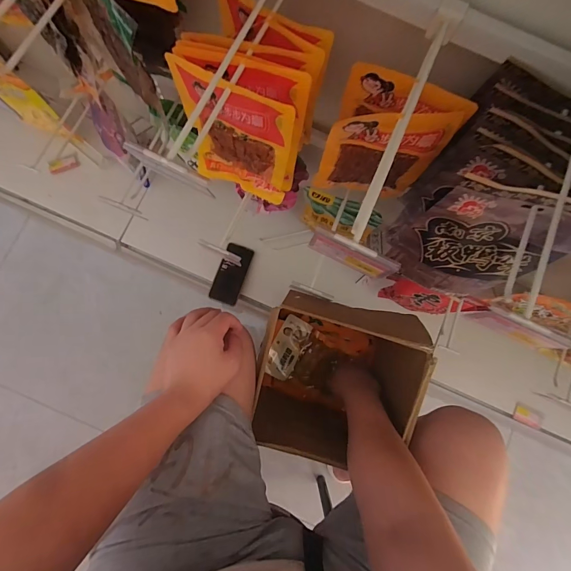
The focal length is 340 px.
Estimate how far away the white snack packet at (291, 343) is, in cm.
82.0
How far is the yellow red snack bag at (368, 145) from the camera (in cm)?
45.8
